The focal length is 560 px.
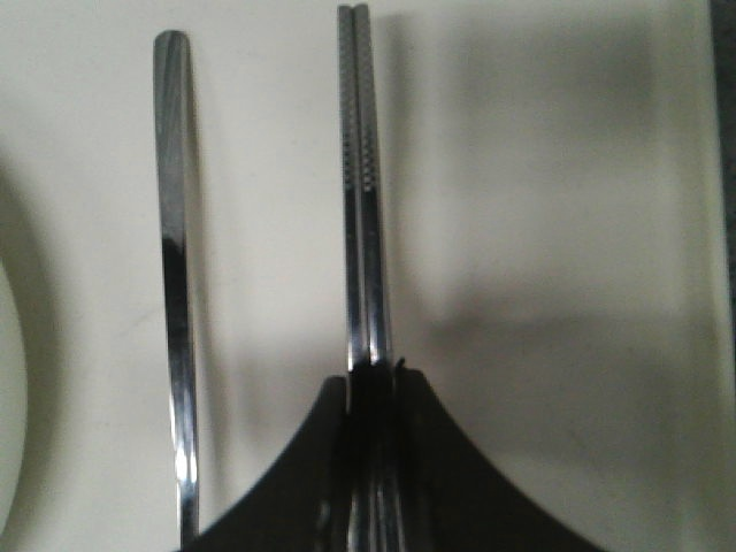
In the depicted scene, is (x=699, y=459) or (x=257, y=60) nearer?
(x=699, y=459)

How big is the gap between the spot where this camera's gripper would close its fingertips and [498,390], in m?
0.035

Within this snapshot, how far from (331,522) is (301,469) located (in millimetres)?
14

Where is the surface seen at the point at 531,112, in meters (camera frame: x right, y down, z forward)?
(0.040, -0.036, 0.137)

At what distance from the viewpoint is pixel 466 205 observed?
13.9 cm

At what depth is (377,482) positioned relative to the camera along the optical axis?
0.356 feet

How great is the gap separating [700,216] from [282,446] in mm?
113

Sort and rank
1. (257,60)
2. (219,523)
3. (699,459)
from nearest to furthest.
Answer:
(219,523), (699,459), (257,60)

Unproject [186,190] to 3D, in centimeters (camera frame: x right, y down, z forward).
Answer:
(-4.8, -2.0, 15.3)

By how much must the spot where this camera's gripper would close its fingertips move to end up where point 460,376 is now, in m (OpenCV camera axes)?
(0.020, -0.004, 0.021)

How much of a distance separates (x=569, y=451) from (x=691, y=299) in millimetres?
44

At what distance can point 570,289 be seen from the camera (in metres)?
0.134

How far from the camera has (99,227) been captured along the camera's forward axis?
0.158 metres

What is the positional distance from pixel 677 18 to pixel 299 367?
12.0cm

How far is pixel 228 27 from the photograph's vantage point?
15.2cm

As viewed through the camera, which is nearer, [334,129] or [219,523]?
[219,523]

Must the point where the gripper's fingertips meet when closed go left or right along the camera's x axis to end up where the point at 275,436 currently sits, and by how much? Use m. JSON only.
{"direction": "left", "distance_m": 0.026}

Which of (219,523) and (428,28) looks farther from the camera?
(428,28)

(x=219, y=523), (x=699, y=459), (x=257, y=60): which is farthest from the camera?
(x=257, y=60)

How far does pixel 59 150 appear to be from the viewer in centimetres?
16.1

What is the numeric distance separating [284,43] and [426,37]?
0.037 meters

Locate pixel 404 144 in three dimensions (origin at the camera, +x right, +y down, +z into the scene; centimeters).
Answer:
(1.0, -3.0, 14.2)

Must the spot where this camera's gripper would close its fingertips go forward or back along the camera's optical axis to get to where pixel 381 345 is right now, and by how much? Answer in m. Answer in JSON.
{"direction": "forward", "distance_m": 0.019}

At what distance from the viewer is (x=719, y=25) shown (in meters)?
0.129

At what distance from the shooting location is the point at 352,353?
137 millimetres

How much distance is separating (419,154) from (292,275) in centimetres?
4.5

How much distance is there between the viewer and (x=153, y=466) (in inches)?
6.01
